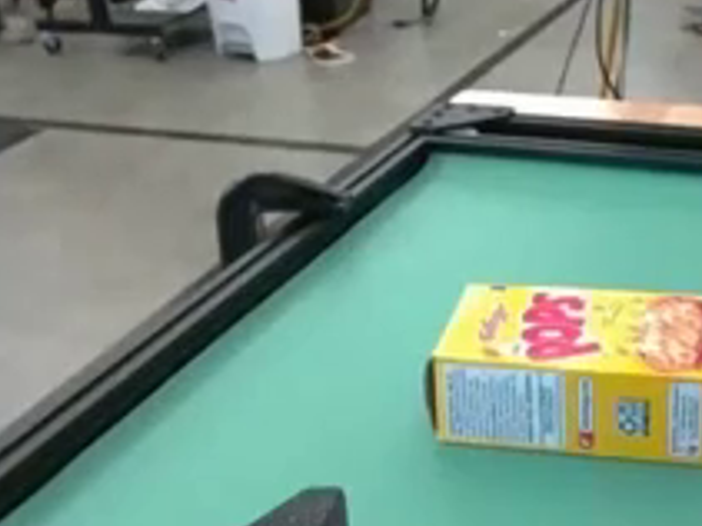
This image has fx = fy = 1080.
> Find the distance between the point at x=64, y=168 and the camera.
2865 mm
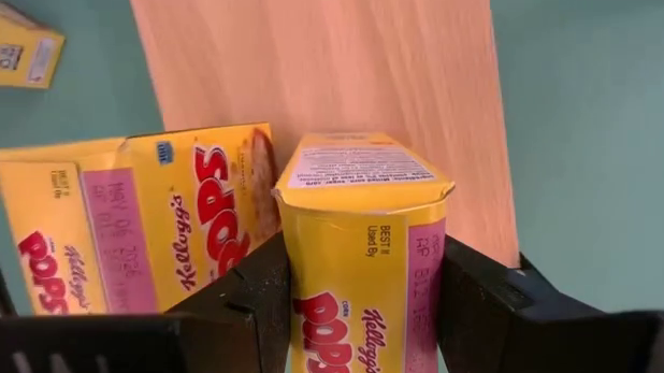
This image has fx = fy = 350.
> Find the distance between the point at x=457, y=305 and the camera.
78 mm
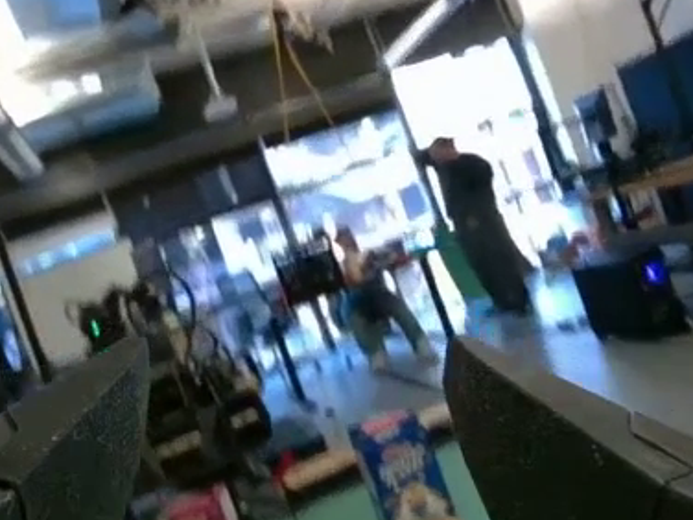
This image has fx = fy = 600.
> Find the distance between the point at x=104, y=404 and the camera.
78 mm
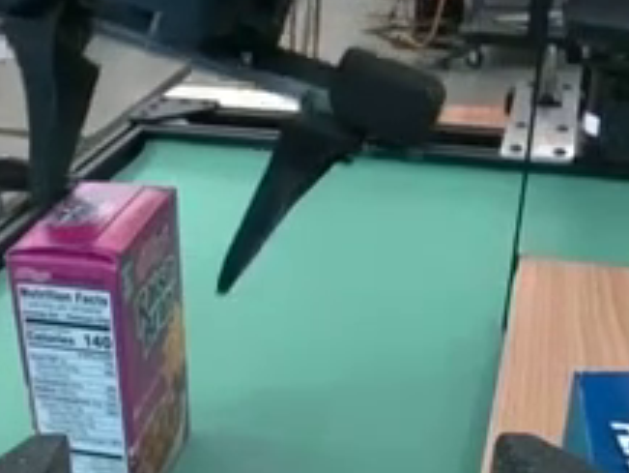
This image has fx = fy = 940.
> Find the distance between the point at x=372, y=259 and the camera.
575 mm
